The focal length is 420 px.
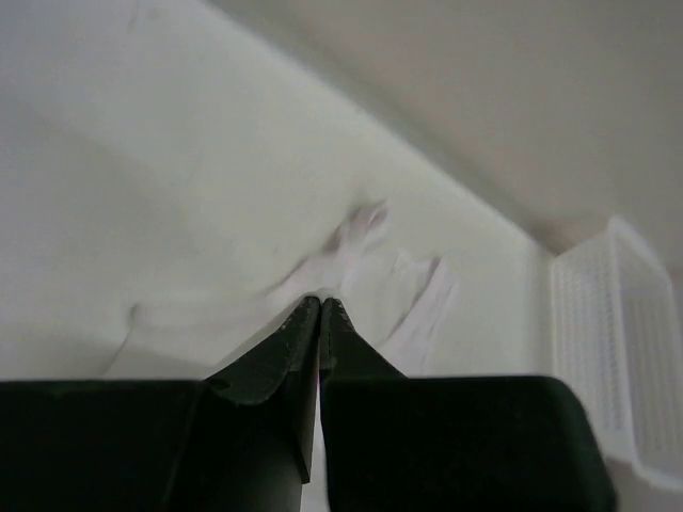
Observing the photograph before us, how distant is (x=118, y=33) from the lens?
1.075 ft

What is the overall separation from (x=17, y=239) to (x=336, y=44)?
1.046 ft

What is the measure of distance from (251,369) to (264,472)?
27 millimetres

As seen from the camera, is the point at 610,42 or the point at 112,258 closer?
the point at 112,258

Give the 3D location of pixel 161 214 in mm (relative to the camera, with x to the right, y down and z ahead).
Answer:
(-131, -36, 317)

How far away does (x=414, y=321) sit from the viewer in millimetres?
460

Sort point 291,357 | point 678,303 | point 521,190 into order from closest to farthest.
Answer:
1. point 291,357
2. point 521,190
3. point 678,303

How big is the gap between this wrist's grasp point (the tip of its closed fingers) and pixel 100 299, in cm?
19.9

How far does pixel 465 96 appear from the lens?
0.433m

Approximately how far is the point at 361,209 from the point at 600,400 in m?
0.386

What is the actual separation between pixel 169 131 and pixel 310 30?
17.1 cm

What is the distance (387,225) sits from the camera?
18.50 inches

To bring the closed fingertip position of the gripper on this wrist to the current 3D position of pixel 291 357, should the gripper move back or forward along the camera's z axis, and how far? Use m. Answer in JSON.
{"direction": "back", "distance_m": 0.060}

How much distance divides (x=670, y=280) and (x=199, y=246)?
0.775m

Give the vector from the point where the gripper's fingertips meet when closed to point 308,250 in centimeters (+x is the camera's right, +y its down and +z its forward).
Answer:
(-1.8, -2.8, 24.4)

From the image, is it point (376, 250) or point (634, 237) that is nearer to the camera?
point (376, 250)

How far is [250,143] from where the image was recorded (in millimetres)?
381

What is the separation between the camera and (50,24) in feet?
0.980

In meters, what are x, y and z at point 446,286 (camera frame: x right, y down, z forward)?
(0.138, 0.030, 0.509)

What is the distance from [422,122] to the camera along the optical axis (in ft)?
1.572

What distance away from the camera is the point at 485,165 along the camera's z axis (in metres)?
0.530

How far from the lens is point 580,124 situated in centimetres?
43.7

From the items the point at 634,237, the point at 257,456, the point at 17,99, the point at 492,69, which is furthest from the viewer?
the point at 634,237

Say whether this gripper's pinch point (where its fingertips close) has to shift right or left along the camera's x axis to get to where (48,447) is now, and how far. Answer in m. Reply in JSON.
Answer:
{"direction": "left", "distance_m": 0.016}

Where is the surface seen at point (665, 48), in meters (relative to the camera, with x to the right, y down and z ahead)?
(0.279, -0.179, 0.347)

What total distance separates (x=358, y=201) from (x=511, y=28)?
20.9cm

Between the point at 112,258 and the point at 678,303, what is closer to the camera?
the point at 112,258
